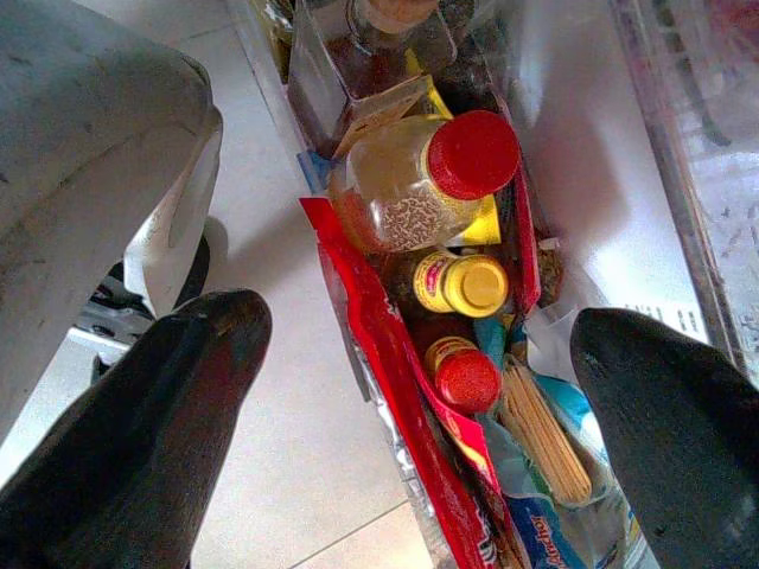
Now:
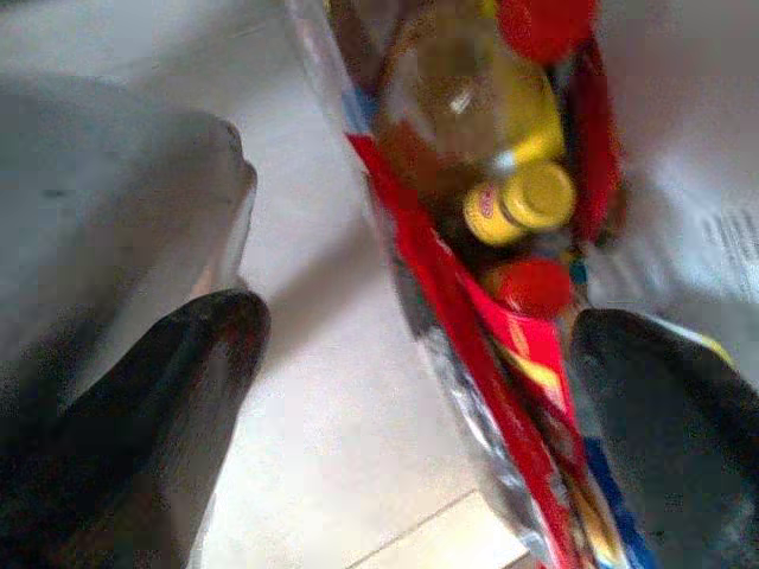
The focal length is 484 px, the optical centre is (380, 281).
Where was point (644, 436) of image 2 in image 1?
on the gripper
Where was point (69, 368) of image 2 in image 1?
on the gripper
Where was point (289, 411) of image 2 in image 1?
hidden
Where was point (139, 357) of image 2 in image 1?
on the gripper
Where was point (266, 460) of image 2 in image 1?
hidden
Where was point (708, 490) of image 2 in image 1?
on the gripper
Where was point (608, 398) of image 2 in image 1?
on the gripper
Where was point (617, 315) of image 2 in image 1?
on the gripper
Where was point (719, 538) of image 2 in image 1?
on the gripper
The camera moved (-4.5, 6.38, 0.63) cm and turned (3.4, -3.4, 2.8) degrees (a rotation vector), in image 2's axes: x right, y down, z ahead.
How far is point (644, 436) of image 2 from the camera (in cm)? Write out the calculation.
In image 1: it moves with the camera, so can't triangulate
Estimated depth ≈ 7.8 cm
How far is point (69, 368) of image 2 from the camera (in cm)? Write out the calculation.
In image 1: it moves with the camera, so can't triangulate
Estimated depth ≈ 7.8 cm
